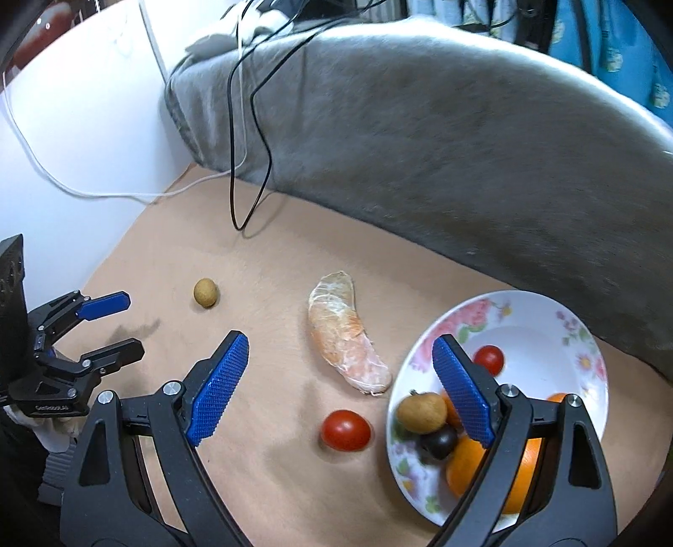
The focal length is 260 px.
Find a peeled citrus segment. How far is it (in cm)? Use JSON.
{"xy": [337, 331], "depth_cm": 18.1}
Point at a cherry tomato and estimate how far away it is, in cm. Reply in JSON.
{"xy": [347, 431], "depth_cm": 13.6}
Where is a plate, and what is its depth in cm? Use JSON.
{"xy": [552, 354], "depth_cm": 14.1}
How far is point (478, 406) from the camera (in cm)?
6.4
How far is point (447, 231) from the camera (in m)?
0.206
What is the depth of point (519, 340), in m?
0.157
